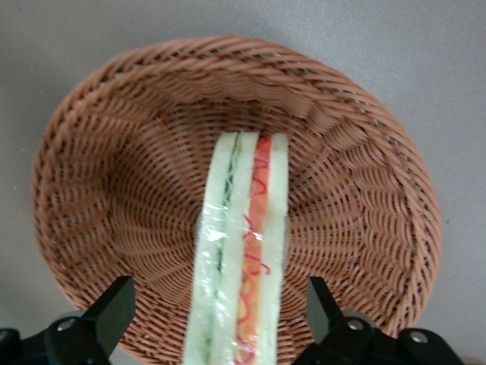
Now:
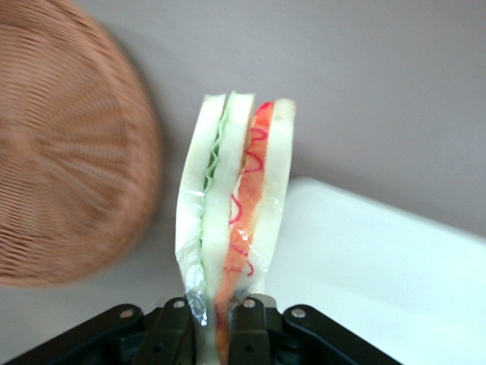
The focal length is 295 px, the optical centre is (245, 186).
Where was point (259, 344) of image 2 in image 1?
on the gripper
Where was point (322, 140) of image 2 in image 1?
out of view
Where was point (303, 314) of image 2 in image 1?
on the gripper
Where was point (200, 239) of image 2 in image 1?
moved
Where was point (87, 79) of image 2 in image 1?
[343, 205]
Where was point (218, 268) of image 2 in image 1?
moved
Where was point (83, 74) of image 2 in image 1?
[340, 199]
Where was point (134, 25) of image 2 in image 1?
[429, 166]
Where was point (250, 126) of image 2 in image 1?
moved
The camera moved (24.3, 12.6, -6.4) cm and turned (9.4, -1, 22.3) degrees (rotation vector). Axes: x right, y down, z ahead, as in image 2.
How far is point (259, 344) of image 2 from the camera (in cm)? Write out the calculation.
Match in image 1: it moves with the camera, so can't triangulate
Estimated depth ≈ 8.7 cm
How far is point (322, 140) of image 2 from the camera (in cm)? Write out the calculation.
Match in image 1: out of view, so can't triangulate
Estimated depth ≈ 31.5 cm
